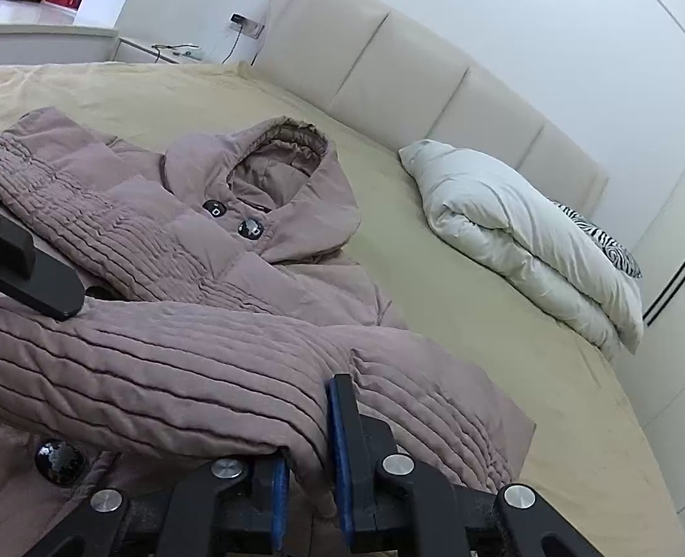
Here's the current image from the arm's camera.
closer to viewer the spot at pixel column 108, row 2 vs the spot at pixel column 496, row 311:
The spot at pixel column 496, row 311.
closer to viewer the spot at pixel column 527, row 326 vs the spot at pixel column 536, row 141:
The spot at pixel column 527, row 326.
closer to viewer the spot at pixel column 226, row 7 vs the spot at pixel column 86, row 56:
The spot at pixel column 86, row 56.
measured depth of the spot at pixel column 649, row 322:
6 feet.
